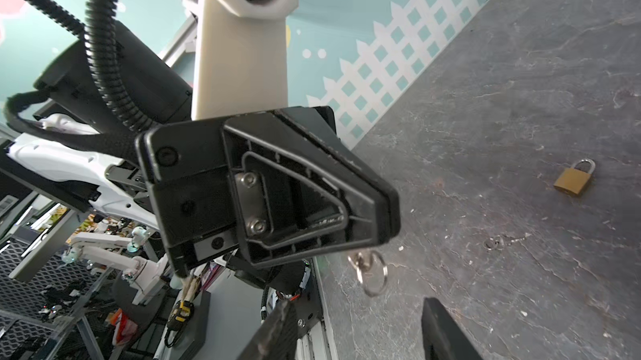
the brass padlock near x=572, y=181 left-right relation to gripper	right
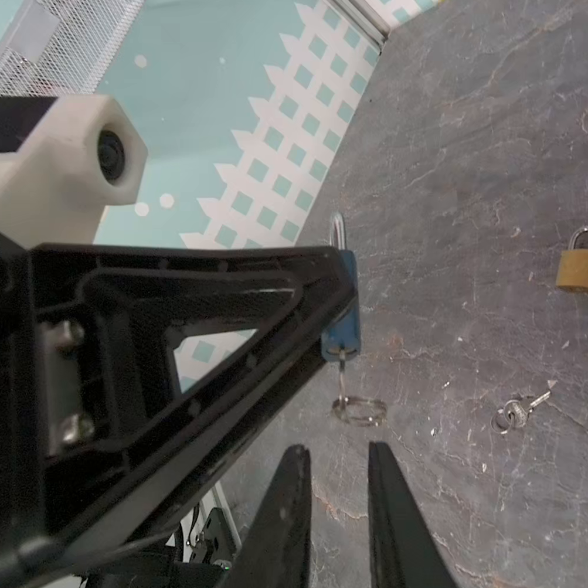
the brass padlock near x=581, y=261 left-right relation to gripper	right
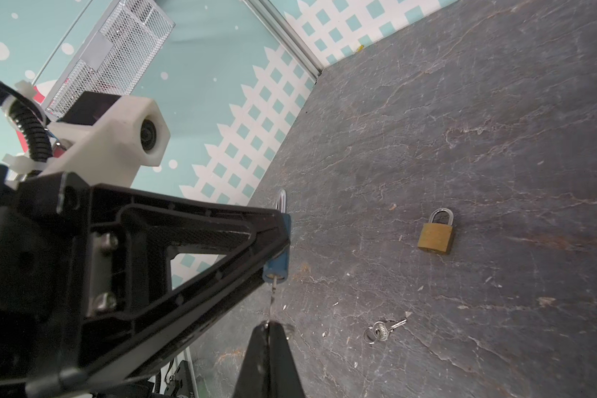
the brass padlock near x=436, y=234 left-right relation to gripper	right
